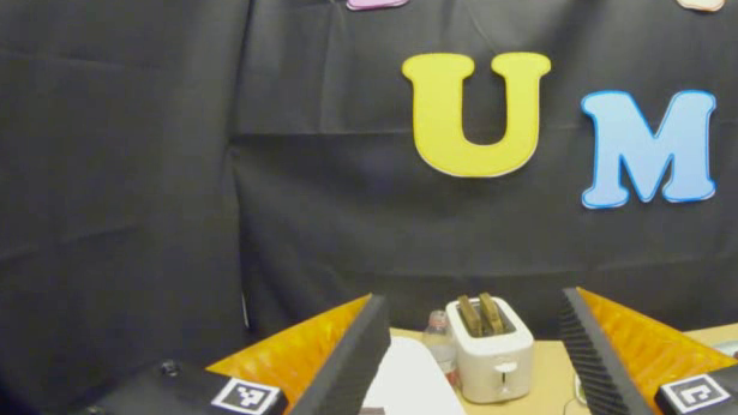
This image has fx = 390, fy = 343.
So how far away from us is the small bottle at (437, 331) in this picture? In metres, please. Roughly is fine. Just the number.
0.68

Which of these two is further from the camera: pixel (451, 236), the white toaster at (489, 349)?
pixel (451, 236)

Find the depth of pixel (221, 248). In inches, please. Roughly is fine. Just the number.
42

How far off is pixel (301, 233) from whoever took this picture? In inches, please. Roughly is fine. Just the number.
42

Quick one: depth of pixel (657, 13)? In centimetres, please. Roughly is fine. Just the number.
62

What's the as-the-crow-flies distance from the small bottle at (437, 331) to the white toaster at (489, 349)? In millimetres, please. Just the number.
103

